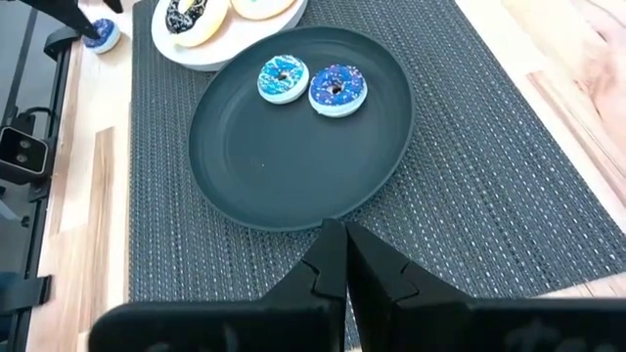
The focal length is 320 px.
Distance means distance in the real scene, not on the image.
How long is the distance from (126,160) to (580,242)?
0.393m

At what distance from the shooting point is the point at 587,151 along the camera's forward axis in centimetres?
22.1

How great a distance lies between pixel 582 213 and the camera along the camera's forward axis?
20.7 centimetres

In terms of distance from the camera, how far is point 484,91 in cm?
25.9

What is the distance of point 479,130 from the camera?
0.247 metres

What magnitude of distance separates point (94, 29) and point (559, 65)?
0.467m

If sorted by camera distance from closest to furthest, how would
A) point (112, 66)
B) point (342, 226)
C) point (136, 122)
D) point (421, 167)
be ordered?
1. point (342, 226)
2. point (421, 167)
3. point (136, 122)
4. point (112, 66)

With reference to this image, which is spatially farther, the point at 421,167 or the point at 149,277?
the point at 149,277

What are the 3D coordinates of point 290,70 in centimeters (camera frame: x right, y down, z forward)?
(-2.3, -9.9, 29.3)

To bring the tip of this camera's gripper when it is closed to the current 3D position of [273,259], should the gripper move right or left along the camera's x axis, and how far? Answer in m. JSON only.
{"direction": "left", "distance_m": 0.043}

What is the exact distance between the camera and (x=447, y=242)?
0.725 feet

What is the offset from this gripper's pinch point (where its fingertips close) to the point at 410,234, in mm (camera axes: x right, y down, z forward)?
(59, 22, 120)

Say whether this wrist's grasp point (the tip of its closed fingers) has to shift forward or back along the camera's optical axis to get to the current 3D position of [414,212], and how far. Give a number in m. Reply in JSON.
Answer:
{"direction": "forward", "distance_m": 0.126}

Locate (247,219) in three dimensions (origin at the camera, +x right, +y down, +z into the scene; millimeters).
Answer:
(-50, 31, 241)

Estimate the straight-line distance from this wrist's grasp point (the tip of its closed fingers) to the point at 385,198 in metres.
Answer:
0.143

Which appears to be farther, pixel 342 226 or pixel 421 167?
pixel 421 167

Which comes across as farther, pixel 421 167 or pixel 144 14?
pixel 144 14

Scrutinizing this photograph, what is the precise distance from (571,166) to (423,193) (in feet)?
0.333

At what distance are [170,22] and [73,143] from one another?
0.178 metres

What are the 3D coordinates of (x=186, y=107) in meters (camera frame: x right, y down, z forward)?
(-0.137, -0.076, 0.339)

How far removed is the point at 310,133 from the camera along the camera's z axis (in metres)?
0.276

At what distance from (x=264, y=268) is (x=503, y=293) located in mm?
166

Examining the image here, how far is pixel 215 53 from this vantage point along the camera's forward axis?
34.3cm

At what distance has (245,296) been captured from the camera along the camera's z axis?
242 mm

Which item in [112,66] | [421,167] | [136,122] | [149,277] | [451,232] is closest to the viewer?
[451,232]

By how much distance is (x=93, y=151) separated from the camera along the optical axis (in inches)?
13.77

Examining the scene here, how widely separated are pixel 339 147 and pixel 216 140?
116mm
